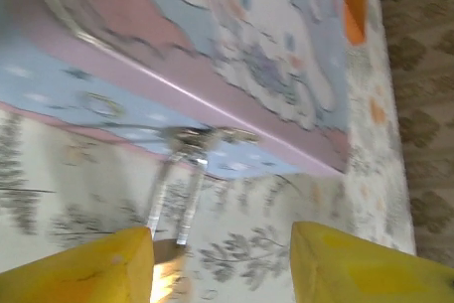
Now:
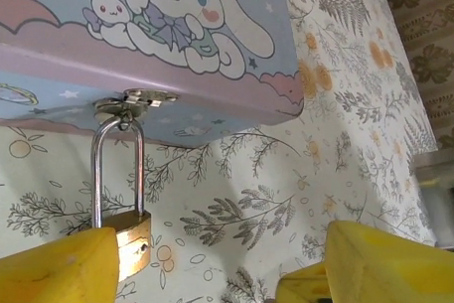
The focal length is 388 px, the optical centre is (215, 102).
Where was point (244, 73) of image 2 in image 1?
[314, 125]
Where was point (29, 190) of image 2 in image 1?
[75, 201]
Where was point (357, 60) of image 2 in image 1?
[359, 112]
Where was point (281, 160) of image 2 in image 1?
[289, 202]
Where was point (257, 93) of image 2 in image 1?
[321, 147]
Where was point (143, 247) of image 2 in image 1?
[176, 281]
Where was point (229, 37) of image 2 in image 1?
[307, 87]
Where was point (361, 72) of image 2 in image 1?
[360, 125]
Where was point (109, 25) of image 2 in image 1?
[227, 61]
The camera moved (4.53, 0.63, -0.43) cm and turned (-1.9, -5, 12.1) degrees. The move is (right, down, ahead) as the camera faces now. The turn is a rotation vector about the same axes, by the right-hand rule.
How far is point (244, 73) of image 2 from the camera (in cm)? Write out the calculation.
Match in image 1: (314, 125)
Lens distortion: small
Without the rotation = (314, 125) rotated by (1.9, 5, -12.1) degrees = (352, 87)
Parallax in x = 352 - 244 = 108 px
Pixels from centre = 352 - 215 = 137 px
Depth = (focal length · move right - pixels from centre · move ahead) / parallax = (388 · 4.53 - 137 · (-0.43)) / 108 = (1757.64 - (-58.91)) / 108 = 1816.55 / 108 = 16.8 cm
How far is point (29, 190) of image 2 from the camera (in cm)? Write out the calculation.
Match in image 1: (75, 201)
Lens distortion: small
Without the rotation = (75, 201) rotated by (1.9, 5, -12.1) degrees = (134, 208)
Parallax in x = 134 - 29 = 105 px
Pixels from centre = 134 - 215 = -81 px
Depth = (focal length · move right - pixels from centre · move ahead) / parallax = (388 · 4.53 - (-81) · (-0.43)) / 105 = (1757.64 - 34.83) / 105 = 1722.81 / 105 = 16.4 cm
